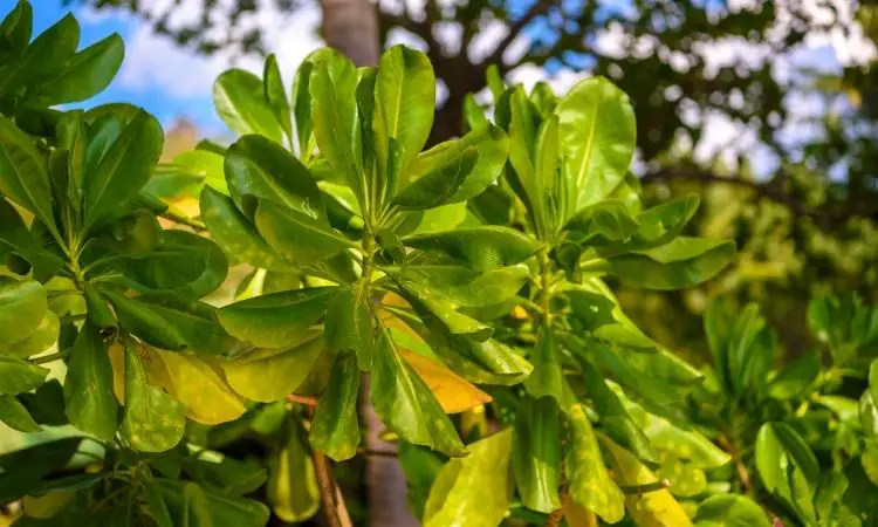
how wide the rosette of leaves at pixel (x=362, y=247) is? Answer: 243 millimetres.
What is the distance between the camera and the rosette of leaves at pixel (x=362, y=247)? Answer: 1071 millimetres.
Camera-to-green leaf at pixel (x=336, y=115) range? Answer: 1043 millimetres.
